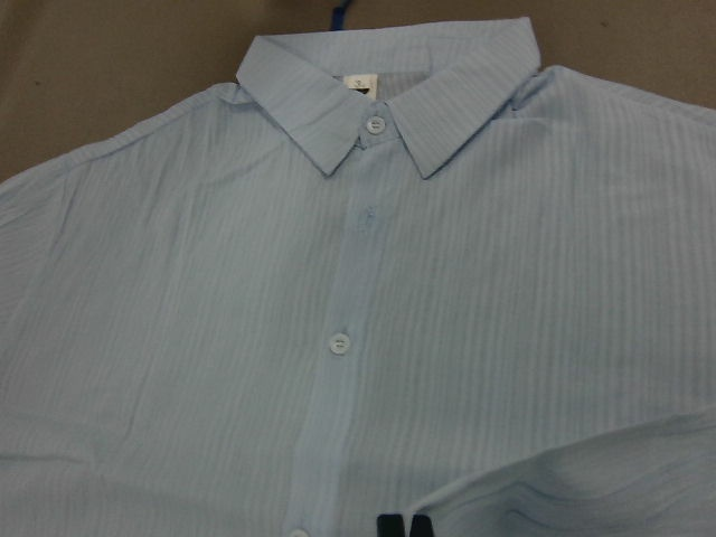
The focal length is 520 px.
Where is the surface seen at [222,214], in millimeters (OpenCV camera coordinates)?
(-96, -37, 361)

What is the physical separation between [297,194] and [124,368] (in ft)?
0.531

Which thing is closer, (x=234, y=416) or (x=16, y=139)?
(x=234, y=416)

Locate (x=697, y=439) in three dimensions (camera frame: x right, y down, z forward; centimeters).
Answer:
(16.1, 8.2, 24.6)

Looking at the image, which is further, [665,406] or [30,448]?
[30,448]

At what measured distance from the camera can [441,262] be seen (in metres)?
0.309

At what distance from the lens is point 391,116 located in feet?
1.147

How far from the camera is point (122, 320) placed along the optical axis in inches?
13.92

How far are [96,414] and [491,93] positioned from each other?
1.074ft

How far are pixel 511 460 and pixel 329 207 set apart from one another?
0.185 m

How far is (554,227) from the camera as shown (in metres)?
0.298

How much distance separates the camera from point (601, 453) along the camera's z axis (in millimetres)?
252

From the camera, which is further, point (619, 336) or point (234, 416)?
point (234, 416)

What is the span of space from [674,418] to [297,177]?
0.260 m

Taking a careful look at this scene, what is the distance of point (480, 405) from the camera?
27.6cm

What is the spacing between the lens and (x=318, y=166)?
1.149 feet

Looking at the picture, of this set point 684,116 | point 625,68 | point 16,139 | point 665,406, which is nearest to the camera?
point 665,406

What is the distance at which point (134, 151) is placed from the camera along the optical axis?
15.85 inches

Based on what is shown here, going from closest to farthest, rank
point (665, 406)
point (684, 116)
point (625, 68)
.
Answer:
point (665, 406)
point (684, 116)
point (625, 68)

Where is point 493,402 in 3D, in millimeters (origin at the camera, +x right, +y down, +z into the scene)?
(71, 72, 275)

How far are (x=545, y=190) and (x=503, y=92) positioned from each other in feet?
0.232

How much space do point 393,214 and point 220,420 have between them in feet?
0.538

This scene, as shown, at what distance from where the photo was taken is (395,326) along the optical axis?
30.2cm
